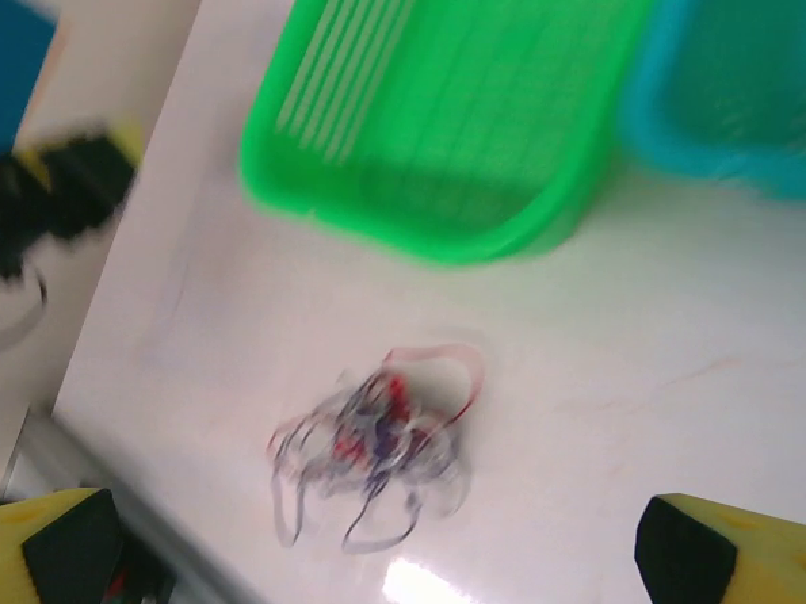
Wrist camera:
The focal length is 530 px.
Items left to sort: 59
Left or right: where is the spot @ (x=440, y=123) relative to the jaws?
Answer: right
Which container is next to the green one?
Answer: the blue one
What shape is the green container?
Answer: rectangular with rounded corners
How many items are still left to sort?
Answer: There are 59 items left to sort.
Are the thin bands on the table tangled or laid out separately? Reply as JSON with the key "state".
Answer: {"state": "tangled"}
